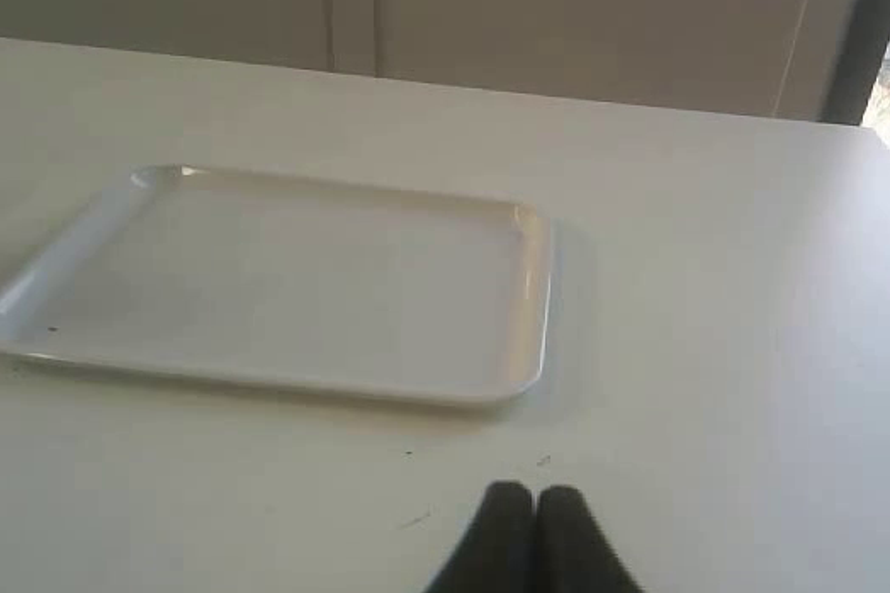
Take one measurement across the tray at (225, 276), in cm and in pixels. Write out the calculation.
Physical size ≈ 27.7 cm
Edges: (38, 255), (545, 310)
Apparent size = sqrt((545 - 38)^2 + (310 - 255)^2) = 510 px
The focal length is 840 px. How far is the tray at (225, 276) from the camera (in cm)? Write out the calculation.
Distance from the camera = focal length * physical size / apparent size = 840 * 27.7 / 510 = 45.6 cm
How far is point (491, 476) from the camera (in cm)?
33.7
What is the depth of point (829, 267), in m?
0.492
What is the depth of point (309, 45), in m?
0.862
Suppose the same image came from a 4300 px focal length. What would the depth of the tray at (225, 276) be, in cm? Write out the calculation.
Distance from the camera = focal length * physical size / apparent size = 4300 * 27.7 / 510 = 233.5 cm
